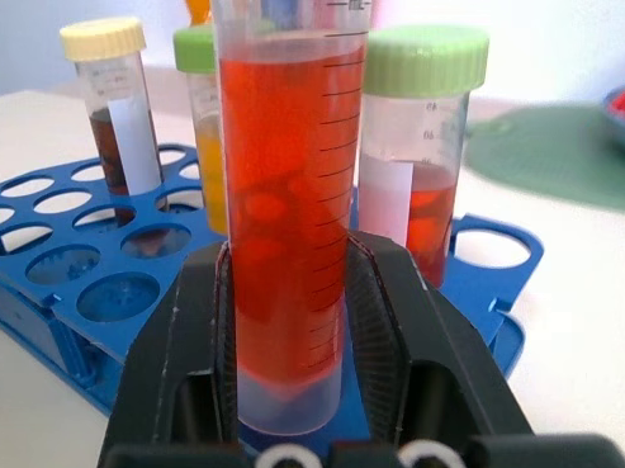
Suppose a detector swapped the horizontal pixel positions of the cream cap at (102, 38) and the pale green screw cap at (420, 61), with x growing rightward. Would the x-value it gives the pale green screw cap at (420, 61) be too large or too small?
A: too small B: too large
Answer: A
From the camera's view, which side of the cream cap at (102, 38) should I push, left or right, to slide it away from the pale green screw cap at (420, 61)?
A: left B: right
Answer: B
Would the pale green screw cap at (420, 61) need a longer hook than the cream cap at (102, 38) to pull it in to the camera?
A: no B: yes
Answer: A
